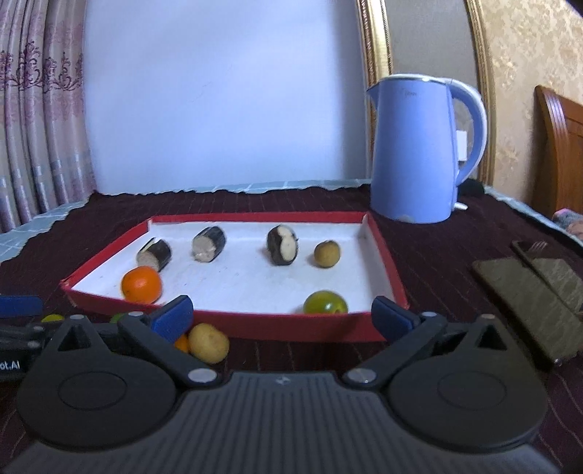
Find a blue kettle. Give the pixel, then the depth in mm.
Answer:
(422, 149), 354 mm

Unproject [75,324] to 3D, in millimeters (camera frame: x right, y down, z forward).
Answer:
(-69, 31, 68)

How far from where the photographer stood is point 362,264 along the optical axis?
11.14 inches

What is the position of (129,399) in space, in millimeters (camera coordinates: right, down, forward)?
(-33, 36, 43)

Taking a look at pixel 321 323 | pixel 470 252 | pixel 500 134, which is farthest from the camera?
pixel 500 134

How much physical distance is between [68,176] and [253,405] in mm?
1376

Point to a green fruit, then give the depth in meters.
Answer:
[325,302], 0.187 meters

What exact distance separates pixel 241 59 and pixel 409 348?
37.25 inches

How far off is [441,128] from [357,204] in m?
0.203

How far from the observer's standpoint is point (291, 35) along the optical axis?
2.319 feet

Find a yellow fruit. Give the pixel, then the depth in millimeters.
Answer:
(208, 343), 170 millimeters

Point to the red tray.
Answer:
[383,248]

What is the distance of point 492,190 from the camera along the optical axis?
0.524m

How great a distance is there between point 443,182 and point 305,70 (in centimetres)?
60.7

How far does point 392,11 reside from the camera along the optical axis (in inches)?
21.05

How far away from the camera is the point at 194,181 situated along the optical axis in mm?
976

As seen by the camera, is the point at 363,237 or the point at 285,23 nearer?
the point at 363,237

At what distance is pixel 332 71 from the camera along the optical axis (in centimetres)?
73.3

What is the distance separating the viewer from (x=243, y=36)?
0.733m

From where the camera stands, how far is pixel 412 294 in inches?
8.98

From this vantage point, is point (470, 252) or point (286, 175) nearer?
point (470, 252)

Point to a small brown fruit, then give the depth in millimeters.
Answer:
[327,254], 277 millimeters
